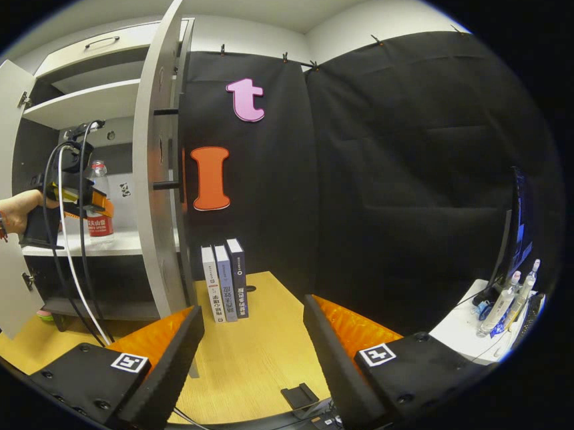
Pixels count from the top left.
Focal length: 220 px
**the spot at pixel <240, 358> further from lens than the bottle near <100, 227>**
Yes.

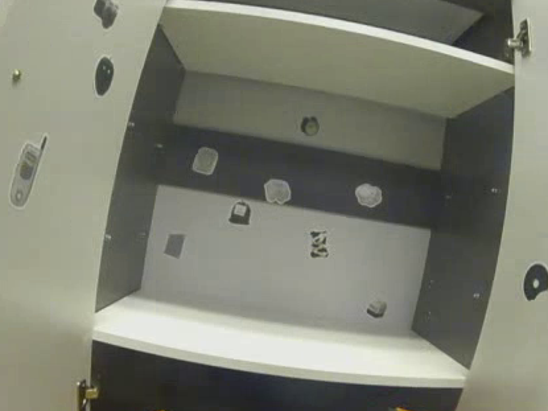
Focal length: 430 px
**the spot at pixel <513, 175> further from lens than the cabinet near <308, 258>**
No.

